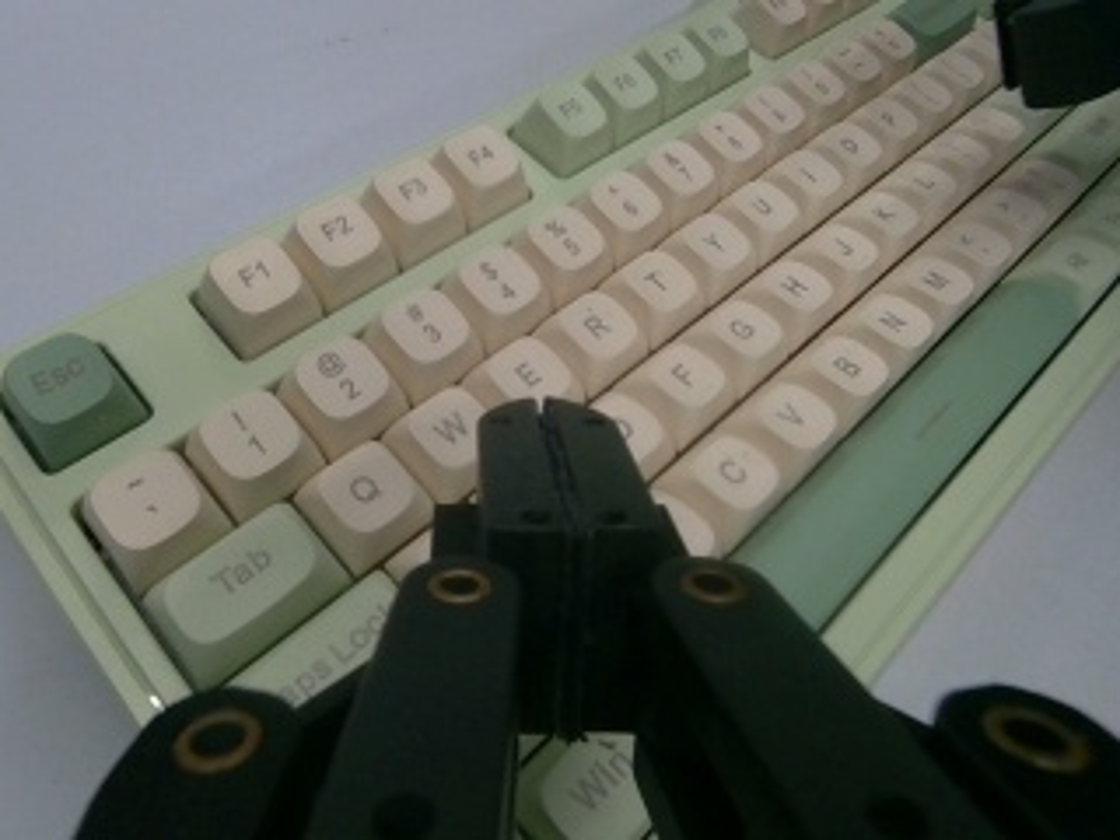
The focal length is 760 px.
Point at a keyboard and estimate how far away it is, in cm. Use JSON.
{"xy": [764, 243], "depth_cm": 17.0}
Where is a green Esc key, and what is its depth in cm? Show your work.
Pixel: (75, 407)
Edge pixels: (38, 346), (98, 445)
Size in the image = sqrt((98 - 38)^2 + (445 - 346)^2) = 116 px
Physical size: about 1.9 cm
Depth = focal length * physical size / size in the image = 760 * 1.9 / 116 = 12.4 cm
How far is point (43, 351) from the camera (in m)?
0.126
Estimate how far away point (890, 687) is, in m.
0.145
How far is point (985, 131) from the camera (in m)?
0.198
